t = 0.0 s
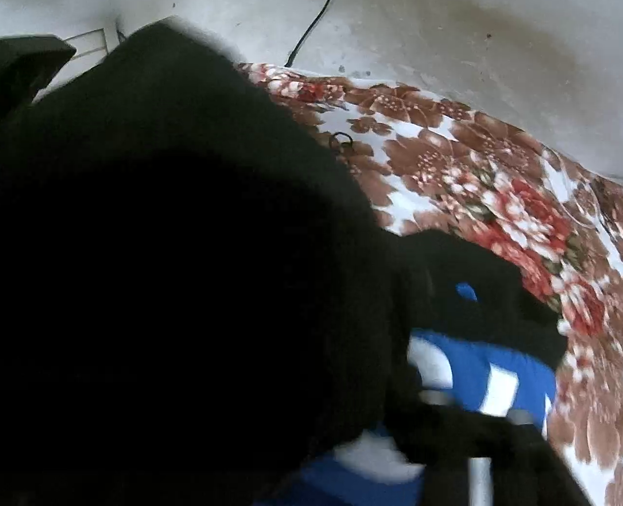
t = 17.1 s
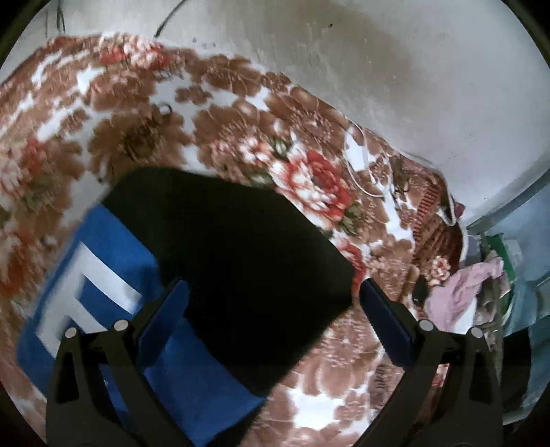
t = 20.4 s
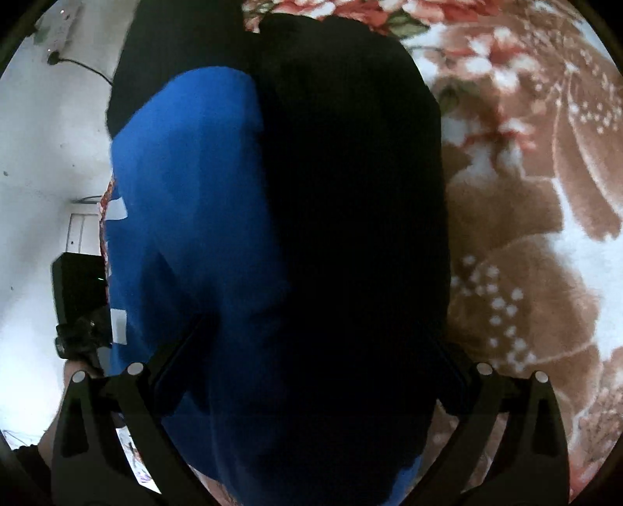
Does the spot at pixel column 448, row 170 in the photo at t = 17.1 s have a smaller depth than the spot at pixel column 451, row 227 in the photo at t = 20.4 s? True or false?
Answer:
false
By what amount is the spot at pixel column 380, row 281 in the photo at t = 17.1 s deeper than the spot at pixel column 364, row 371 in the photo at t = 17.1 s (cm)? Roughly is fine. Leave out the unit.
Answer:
11
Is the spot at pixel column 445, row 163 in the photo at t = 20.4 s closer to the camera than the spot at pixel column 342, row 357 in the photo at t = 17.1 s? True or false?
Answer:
true
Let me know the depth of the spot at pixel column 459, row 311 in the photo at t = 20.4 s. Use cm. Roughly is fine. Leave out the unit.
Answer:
10
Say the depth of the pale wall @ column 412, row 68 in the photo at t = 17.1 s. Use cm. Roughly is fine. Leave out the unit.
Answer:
33
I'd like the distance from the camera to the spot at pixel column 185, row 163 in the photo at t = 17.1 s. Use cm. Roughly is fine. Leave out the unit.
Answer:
33
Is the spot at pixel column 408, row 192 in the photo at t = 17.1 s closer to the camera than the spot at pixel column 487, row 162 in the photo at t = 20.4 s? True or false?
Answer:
false
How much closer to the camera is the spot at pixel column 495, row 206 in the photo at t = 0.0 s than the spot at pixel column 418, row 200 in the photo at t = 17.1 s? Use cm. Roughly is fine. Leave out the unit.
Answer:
11
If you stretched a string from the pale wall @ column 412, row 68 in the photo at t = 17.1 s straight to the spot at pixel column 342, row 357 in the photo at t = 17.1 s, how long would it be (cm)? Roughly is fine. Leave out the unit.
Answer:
65
